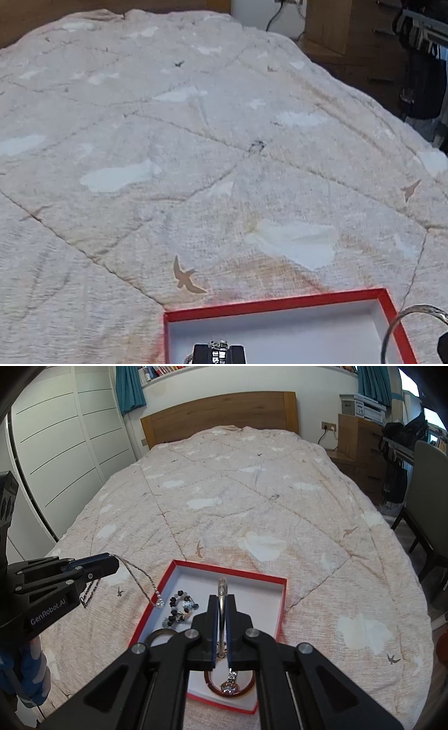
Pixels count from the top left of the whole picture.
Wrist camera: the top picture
Relative to the camera, the dresser @ 353,17 sits at a depth of 142.4 centimeters.
In terms of distance to the camera, between the quilted beige bedspread @ 127,178 and the red-rimmed white box @ 293,361 the larger belongs to the quilted beige bedspread.
The camera's distance to the spot at 193,88 comes out to 77.2 centimeters.
